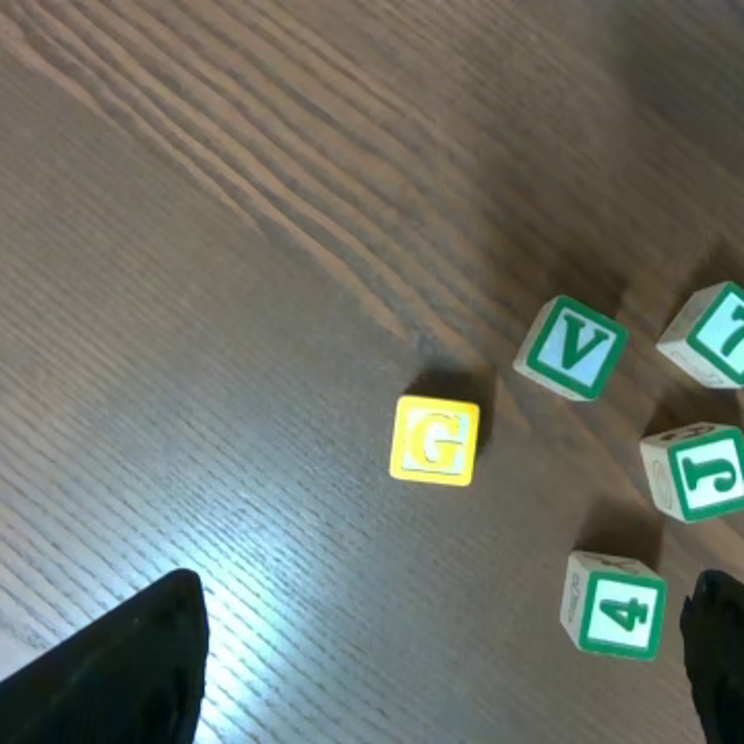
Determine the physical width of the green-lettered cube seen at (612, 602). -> ~3.8 cm
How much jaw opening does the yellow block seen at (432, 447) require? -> ~3.0 cm
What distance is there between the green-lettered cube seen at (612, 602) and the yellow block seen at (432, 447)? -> ~8.8 cm
